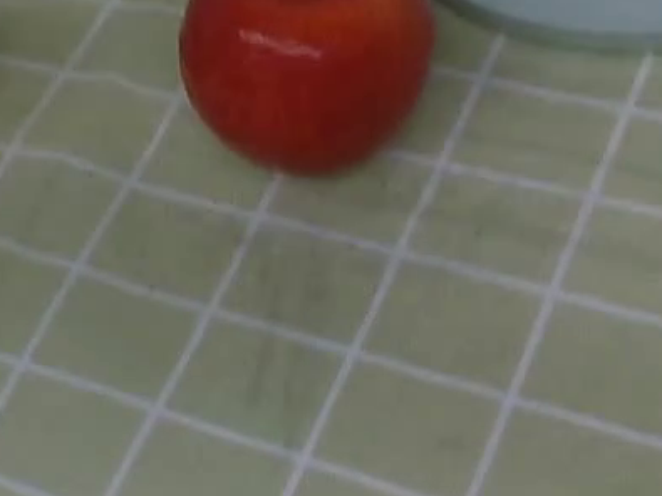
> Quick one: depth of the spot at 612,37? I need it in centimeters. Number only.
52.1
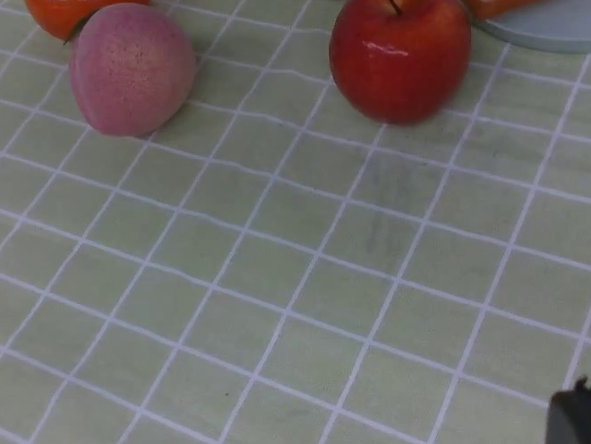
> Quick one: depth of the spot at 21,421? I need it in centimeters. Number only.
43.4
